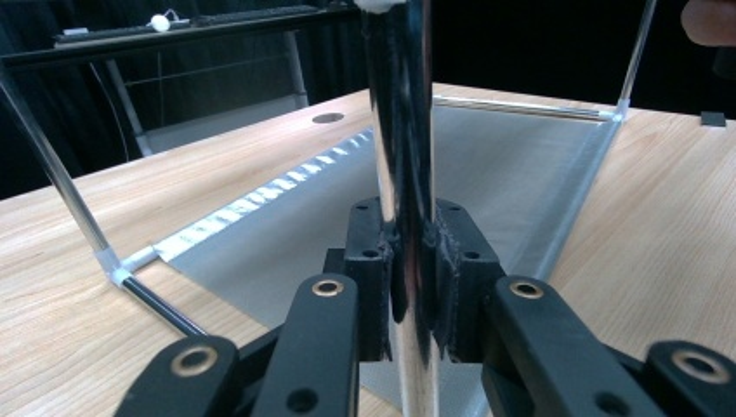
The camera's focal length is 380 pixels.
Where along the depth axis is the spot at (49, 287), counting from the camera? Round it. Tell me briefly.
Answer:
28 cm, roughly.
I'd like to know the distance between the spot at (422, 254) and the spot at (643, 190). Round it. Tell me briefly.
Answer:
approx 32 cm
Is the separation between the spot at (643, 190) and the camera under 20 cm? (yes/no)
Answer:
no
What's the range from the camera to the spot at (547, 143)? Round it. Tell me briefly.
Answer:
42 cm from the camera.
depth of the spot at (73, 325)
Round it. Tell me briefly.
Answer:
About 24 cm.
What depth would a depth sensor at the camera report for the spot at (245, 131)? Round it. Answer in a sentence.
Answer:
Its depth is about 58 cm.
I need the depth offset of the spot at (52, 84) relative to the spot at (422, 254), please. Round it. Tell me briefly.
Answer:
Around 132 cm deeper.
